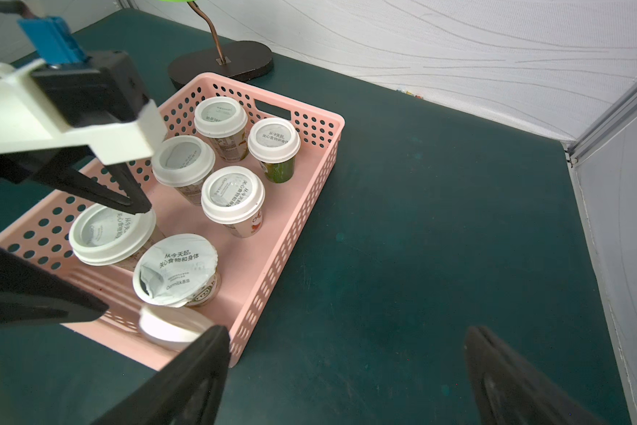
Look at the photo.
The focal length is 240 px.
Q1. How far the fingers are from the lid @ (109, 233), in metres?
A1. The gap is 0.297 m.

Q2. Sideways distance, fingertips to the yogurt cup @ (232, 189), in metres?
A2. Around 0.138 m left.

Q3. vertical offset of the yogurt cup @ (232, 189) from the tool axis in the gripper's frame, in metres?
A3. Shift 0.034 m down.

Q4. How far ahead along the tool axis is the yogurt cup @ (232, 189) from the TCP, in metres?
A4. Approximately 0.212 m.

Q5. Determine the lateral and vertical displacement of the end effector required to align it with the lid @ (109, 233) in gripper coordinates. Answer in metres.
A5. The gripper should go 0.249 m left and 0.055 m down.

